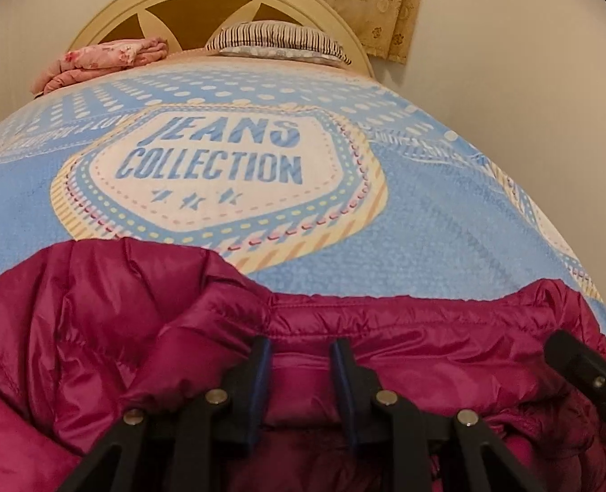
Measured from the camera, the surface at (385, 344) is 11.5 cm away.
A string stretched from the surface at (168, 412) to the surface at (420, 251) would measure 18.2 cm.
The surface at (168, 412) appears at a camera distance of 6.3 cm.
